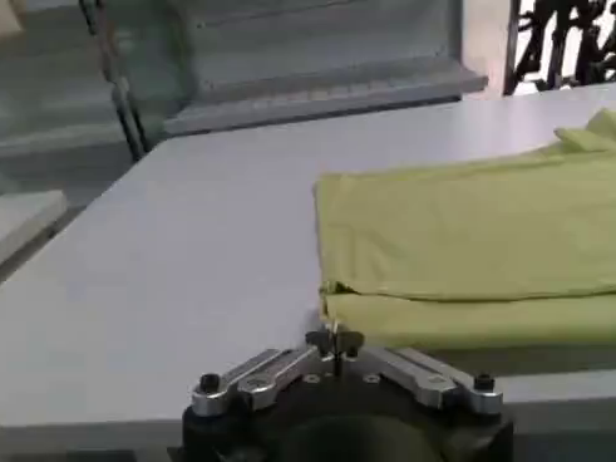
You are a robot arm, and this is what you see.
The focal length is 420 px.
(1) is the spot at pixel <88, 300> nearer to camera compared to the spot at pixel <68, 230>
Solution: yep
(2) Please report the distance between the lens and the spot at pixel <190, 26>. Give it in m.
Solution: 1.392 m
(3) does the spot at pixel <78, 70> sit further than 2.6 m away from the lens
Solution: nope
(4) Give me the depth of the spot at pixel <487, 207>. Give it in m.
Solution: 0.375 m
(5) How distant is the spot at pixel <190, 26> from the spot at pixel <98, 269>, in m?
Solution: 1.248 m
